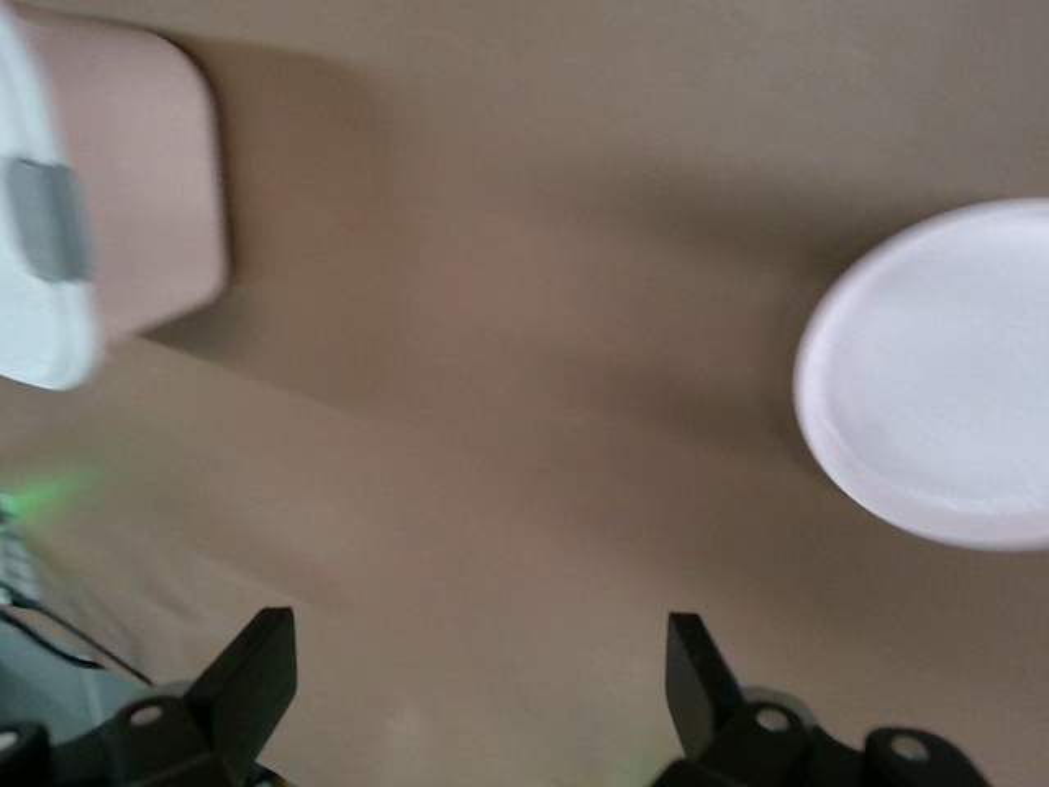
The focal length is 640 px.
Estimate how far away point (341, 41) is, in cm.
40.1
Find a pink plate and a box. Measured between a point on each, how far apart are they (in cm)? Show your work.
Pink plate: pixel (941, 376), depth ≈ 33.9 cm
Box: pixel (72, 212), depth ≈ 36.2 cm
Offset in the image plane ≈ 49.5 cm
Depth offset = 36.2 − 33.9 = 2.3 cm
Straight-line distance = √(offset in the image plane² + depth offset²) = √(49.5² + 2.3²) = 49.6 cm
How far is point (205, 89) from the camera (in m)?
0.448
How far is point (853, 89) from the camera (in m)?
0.310
